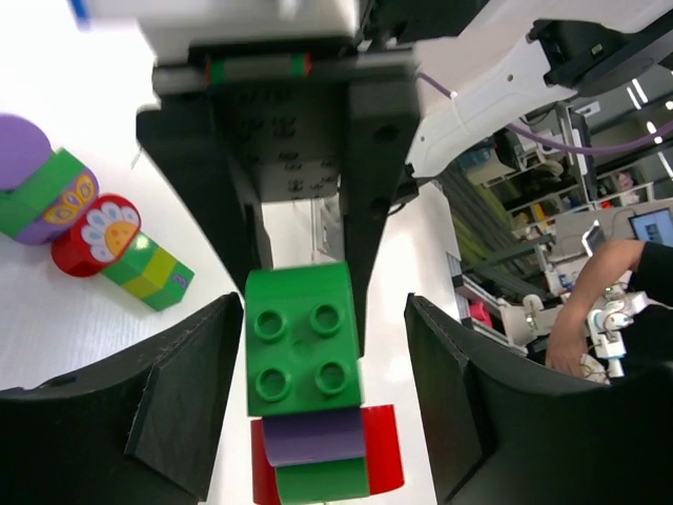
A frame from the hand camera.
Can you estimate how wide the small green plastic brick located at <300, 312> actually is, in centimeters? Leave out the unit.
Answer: 3.2
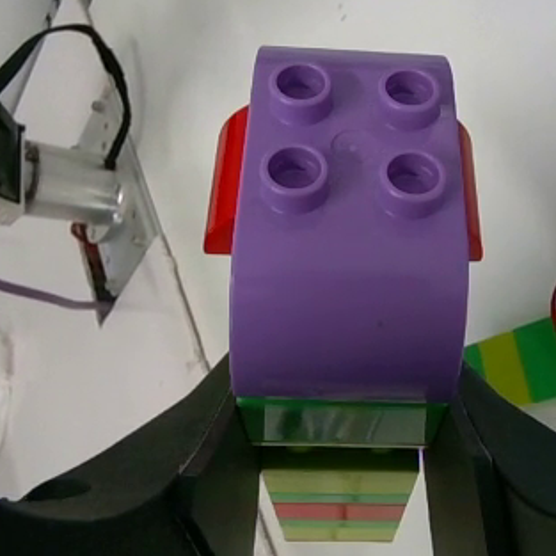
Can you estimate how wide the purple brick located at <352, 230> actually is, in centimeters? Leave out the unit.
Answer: 3.1
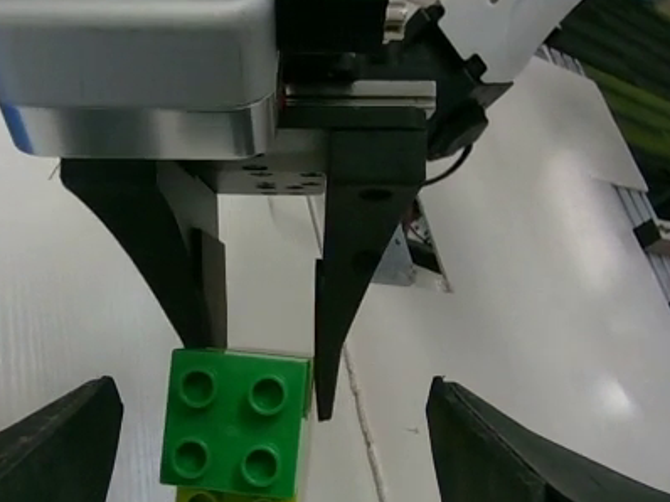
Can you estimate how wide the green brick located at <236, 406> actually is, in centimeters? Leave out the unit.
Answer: 3.2
